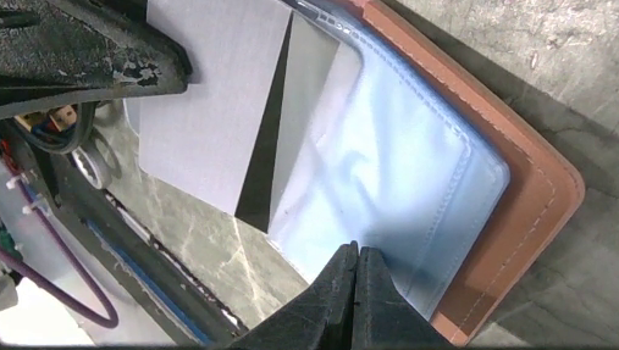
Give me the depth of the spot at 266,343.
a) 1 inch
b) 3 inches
b

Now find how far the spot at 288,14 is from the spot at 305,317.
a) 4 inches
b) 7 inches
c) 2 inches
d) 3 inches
d

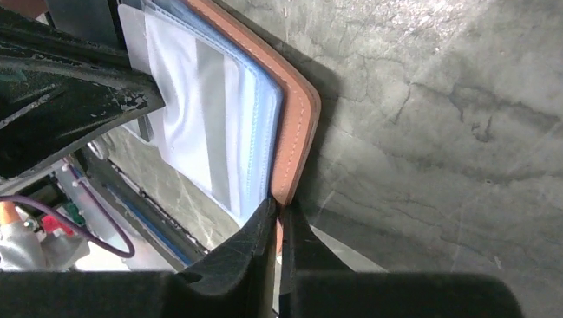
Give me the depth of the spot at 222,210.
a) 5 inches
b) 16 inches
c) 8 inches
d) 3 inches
c

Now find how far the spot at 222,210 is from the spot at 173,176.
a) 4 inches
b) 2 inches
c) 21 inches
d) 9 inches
b

